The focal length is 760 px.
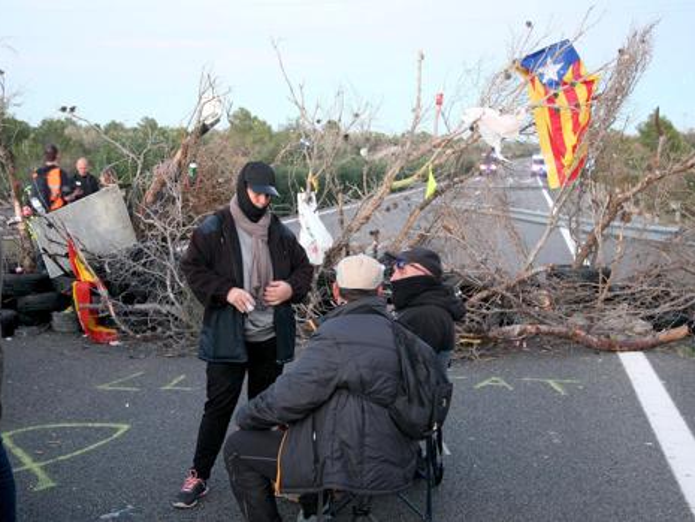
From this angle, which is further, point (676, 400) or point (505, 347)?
point (505, 347)

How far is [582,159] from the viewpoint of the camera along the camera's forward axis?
8157 mm

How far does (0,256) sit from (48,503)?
1588mm

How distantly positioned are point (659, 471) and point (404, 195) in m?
4.71

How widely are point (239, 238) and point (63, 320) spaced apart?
4622mm

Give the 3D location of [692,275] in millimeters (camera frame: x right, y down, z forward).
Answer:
(3596, 156, 8033)

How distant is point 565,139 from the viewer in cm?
792

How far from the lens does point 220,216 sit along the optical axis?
4.07m

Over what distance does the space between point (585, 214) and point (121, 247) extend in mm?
5391

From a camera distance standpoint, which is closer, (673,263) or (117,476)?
(117,476)

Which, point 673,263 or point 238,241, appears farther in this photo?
point 673,263

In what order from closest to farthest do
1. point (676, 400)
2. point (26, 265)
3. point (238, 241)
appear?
point (238, 241), point (676, 400), point (26, 265)

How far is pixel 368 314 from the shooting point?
3.38 meters

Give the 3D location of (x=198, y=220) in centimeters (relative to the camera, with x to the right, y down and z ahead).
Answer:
(-168, -45, 855)

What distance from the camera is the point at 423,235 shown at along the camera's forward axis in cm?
786

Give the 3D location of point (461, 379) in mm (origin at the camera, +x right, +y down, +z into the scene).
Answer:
(949, 987, 6405)

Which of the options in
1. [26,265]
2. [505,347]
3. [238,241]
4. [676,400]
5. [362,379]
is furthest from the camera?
[26,265]

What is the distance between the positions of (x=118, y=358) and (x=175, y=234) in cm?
157

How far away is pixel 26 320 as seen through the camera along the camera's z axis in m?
8.11

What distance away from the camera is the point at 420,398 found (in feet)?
10.7

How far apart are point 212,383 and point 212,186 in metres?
5.67

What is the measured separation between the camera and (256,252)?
4.10 m

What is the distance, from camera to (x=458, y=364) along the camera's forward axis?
688 cm
